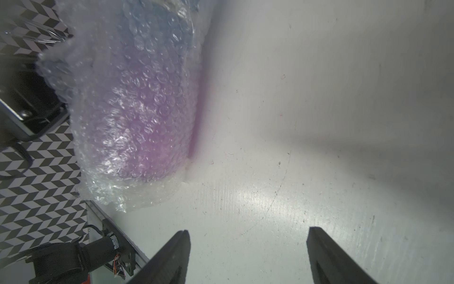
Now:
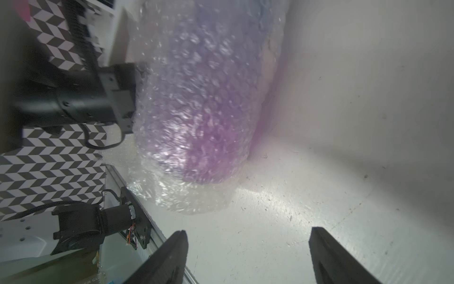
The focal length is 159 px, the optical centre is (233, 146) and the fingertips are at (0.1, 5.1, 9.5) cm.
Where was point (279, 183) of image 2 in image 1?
[225, 183]
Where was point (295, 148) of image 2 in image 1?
[231, 151]
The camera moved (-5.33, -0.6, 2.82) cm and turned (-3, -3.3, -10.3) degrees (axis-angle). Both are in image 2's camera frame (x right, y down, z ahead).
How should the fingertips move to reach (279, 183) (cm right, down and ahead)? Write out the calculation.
Match in image 1: (225, 183)
Lens distortion: small
Without the rotation = (225, 183) rotated by (3, 3.3, 10.3) degrees = (228, 173)
Shift in x = 228 - 279 = -51 px
Pixels from centre = 228 - 233 = -5 px
Depth = (focal length · move right - pixels from centre · move ahead) / shift = (159 · (-5.33) - (-5) · 2.82) / (-51) = (-847.47 - (-14.1)) / (-51) = -833.37 / (-51) = 16.3 cm
Right of the camera ≈ 4.7 cm
Down from the camera ≈ 3.6 cm
Offset = (right, down, depth) - fingertips = (4.7, 3.6, 16.3) - (0.1, 5.1, 9.5) = (4.6, -1.5, 6.8) cm
Between the fingers? no
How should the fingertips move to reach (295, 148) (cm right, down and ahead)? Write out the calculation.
Match in image 1: (231, 151)
Lens distortion: small
Without the rotation = (231, 151) rotated by (3, 3.3, 10.3) degrees = (240, 143)
Shift in x = 240 - 295 = -55 px
Pixels from centre = 240 - 233 = 7 px
Depth = (focal length · move right - pixels from centre · move ahead) / shift = (159 · (-5.33) - 7 · 2.82) / (-55) = (-847.47 - 19.74) / (-55) = -867.21 / (-55) = 15.8 cm
Right of the camera = (x - centre x) · depth / focal length = (295 - 233) · 15.8 / 159 = 6.2 cm
Down from the camera = (y - centre y) · depth / focal length = (148 - 146) · 15.8 / 159 = 0.2 cm
Offset = (right, down, depth) - fingertips = (6.2, 0.2, 15.8) - (0.1, 5.1, 9.5) = (6.1, -4.9, 6.3) cm
Between the fingers? no
